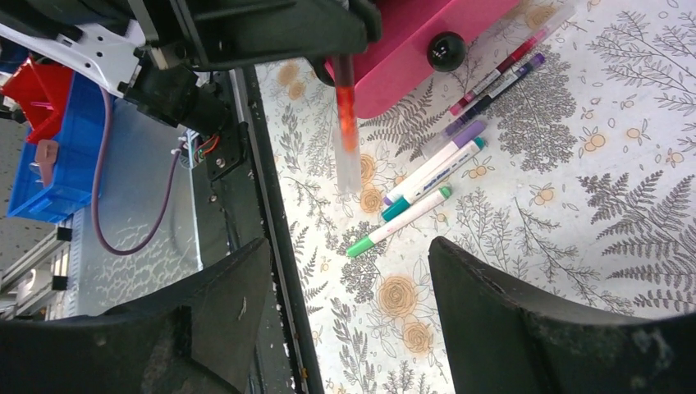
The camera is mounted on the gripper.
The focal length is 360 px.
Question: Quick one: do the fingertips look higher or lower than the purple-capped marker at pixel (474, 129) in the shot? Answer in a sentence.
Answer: In the shot, the fingertips appear lower than the purple-capped marker at pixel (474, 129).

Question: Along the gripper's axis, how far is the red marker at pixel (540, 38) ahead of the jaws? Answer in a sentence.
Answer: Looking down the gripper's axis, the fingertips are behind the red marker at pixel (540, 38) by 25.4 centimeters.

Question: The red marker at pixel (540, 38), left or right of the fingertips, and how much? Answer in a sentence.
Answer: The side offset from the fingertips to the red marker at pixel (540, 38) works out to 18.2 centimeters right.

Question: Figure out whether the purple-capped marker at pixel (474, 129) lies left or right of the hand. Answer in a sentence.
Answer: Relative to my fingers, the purple-capped marker at pixel (474, 129) is on my right.

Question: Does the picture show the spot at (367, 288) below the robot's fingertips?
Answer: Yes.

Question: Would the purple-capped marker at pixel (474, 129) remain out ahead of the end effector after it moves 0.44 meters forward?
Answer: no

